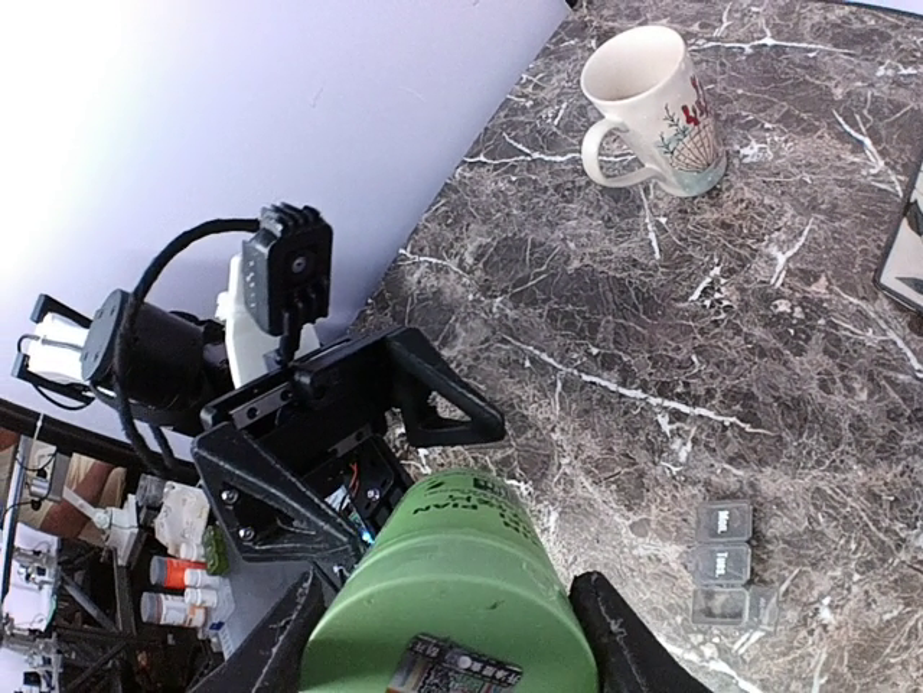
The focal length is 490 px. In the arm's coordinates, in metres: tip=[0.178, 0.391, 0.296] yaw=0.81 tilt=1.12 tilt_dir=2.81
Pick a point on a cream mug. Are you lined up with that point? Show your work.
Cream mug: at (649, 123)
Going straight down, the gripper lands at: (449, 598)
Error right in the image ≈ 0.053 m
Error up in the image ≈ 0.307 m
Image right, in the arm's axes = (cos(yaw), sin(yaw)) = (cos(0.81), sin(0.81)) = (0.689, 0.724)
Image up, in the arm's axes = (-sin(yaw), cos(yaw)) = (-0.724, 0.689)
Move = error right · image right + error up · image up = 0.053 · (0.689, 0.724) + 0.307 · (-0.724, 0.689) = (-0.186, 0.250) m
Goal = tip + move = (0.178, 0.391) + (-0.186, 0.250) = (-0.008, 0.641) m
Distance to move = √((-0.186)² + 0.250²) = 0.312 m
Lined up (within 0.02 m)? 0.312 ≥ 0.02, so no
